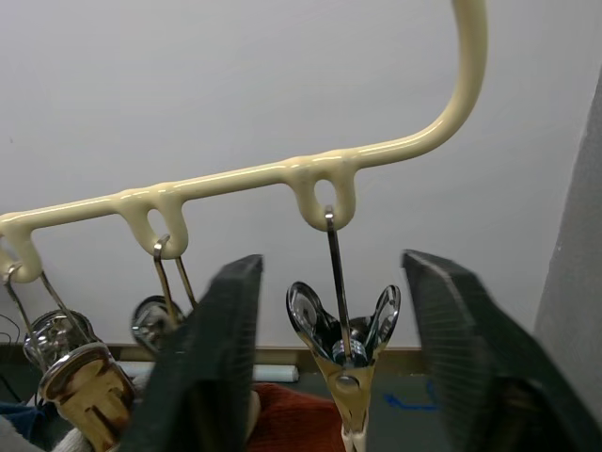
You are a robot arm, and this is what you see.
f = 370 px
How far does the camera sit from the spot at column 231, row 184? [centimeters] Answer: 13.3 centimetres
From the camera, how far is the spot at column 424, row 275? [centimeters] Answer: 9.0 centimetres
How do the spot at column 580, row 289 and the spot at column 245, row 285 compare, which is closer to the camera? Answer: The spot at column 245, row 285
What margin of depth does the spot at column 382, row 25 have over the spot at column 495, row 323? [centimeters] Answer: 59.4 centimetres
Depth reading at the spot at column 201, row 65? [centimeters] Answer: 72.3 centimetres
Find the distance between the spot at column 382, row 25 and the spot at column 495, row 323. [centimeters] Answer: 71.2 centimetres
